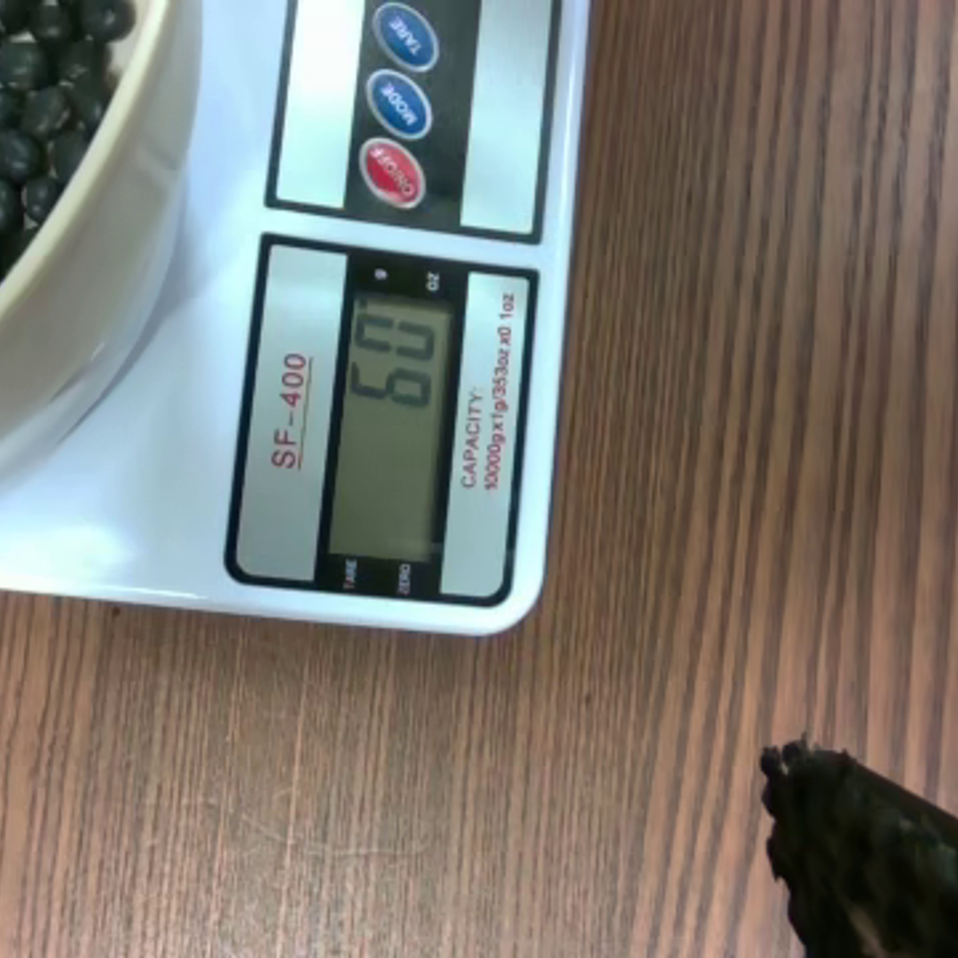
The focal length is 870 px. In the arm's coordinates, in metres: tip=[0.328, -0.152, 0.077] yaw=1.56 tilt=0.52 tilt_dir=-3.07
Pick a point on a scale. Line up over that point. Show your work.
Scale: at (206, 536)
Where the gripper would land: (405, 669)
Error right in the image ≈ -0.037 m
Error up in the image ≈ 0.028 m
Image right, in the arm's axes = (cos(yaw), sin(yaw)) = (cos(1.56), sin(1.56)) = (0.011, 1.000)
Image up, in the arm's axes = (-sin(yaw), cos(yaw)) = (-1.000, 0.011)
Move = error right × image right + error up × image up = -0.037 × (0.011, 1.000) + 0.028 × (-1.000, 0.011) = (-0.028, -0.037) m
New position = tip + move = (0.328, -0.152) + (-0.028, -0.037) = (0.300, -0.189) m
Length of the move = √((-0.028)² + (-0.037)²) = 0.046 m
Lined up to begin with (within 0.02 m)? 0.046 ≥ 0.02, so no
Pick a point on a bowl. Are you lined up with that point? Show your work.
Bowl: at (46, 349)
Where the gripper would land: (405, 669)
Error right in the image ≈ -0.040 m
Error up in the image ≈ 0.050 m
Image right, in the arm's axes = (cos(yaw), sin(yaw)) = (cos(1.56), sin(1.56)) = (0.011, 1.000)
Image up, in the arm's axes = (-sin(yaw), cos(yaw)) = (-1.000, 0.011)
Move = error right × image right + error up × image up = -0.040 × (0.011, 1.000) + 0.050 × (-1.000, 0.011) = (-0.050, -0.039) m
New position = tip + move = (0.328, -0.152) + (-0.050, -0.039) = (0.278, -0.191) m
Length of the move = √((-0.050)² + (-0.039)²) = 0.063 m
Lined up (within 0.02 m)? 0.063 ≥ 0.02, so no
